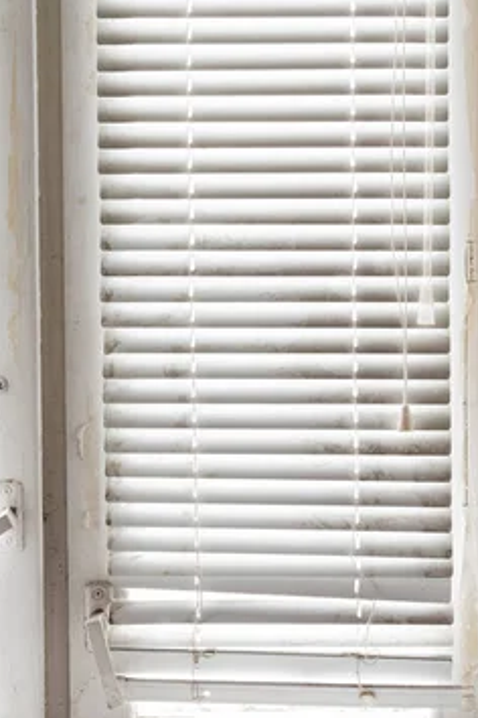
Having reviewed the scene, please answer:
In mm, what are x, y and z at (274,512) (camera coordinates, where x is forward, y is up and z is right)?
(1288, -162, 38)

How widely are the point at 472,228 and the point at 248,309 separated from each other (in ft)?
0.83

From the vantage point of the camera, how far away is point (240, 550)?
4.22 ft

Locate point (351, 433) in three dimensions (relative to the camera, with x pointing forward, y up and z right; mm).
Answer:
(1285, -79, 120)

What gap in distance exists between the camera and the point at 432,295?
1273 millimetres

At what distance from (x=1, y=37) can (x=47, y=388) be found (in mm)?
379

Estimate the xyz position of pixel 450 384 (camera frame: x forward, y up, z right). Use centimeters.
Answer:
(128, -3, 23)

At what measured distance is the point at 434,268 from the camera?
1.28m

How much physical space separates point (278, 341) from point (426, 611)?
327 millimetres

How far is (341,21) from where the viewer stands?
125cm

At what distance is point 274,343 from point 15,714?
1.58 ft

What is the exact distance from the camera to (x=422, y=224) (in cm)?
127

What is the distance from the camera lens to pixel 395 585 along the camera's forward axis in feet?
4.23

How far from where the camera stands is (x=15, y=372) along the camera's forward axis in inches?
50.0

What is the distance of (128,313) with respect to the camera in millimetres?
1285

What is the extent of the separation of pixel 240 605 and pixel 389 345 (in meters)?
0.32

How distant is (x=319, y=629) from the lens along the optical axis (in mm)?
1305

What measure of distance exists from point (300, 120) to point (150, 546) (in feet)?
1.58
